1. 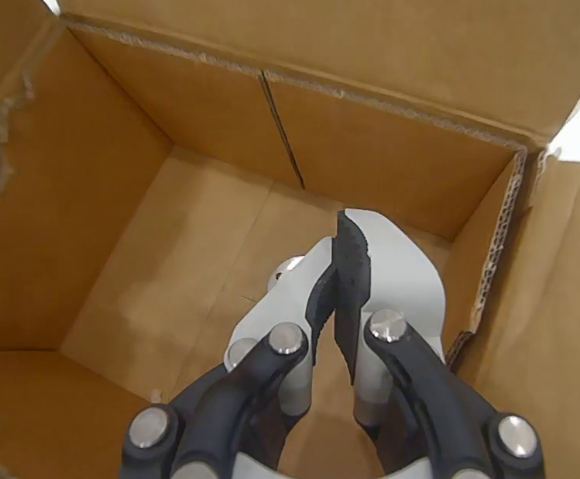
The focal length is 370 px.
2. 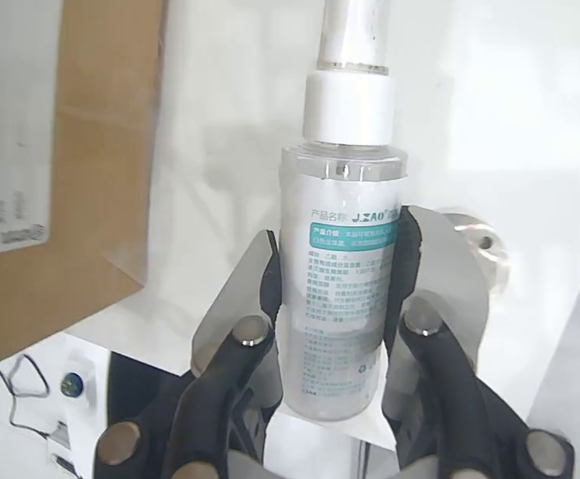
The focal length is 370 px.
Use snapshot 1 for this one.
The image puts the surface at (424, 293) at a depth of 10 centimetres.
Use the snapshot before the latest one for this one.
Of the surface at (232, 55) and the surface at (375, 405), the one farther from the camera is the surface at (232, 55).
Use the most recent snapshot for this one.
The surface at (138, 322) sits 28 centimetres from the camera.
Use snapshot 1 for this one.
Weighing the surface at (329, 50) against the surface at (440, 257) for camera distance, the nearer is the surface at (329, 50).
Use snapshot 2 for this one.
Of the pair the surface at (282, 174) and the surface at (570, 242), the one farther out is the surface at (570, 242).
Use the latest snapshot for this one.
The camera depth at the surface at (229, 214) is 23 centimetres.
